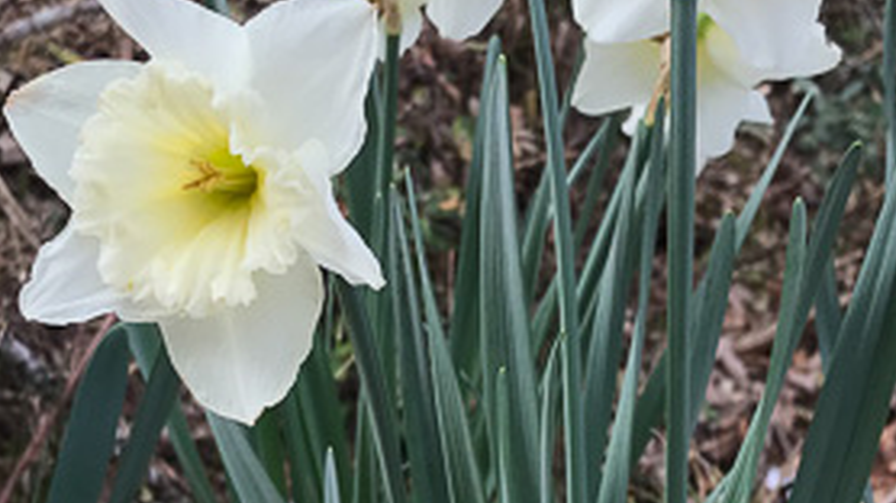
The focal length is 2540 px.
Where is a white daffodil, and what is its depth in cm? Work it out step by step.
Pixel: (204, 182)
Endpoints: (191, 391), (220, 17)
Size in the image = √((220 − 191)² + (391 − 17)²) = 375 px
Physical size ≈ 9.2 cm
Distance = focal length × physical size ÷ size in the image = 2540 × 9.2 ÷ 375 = 62.3 cm
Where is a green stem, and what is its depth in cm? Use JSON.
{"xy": [681, 259], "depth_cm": 64.2}
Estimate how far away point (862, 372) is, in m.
0.670
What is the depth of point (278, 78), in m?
0.620
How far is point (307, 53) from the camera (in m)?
0.617
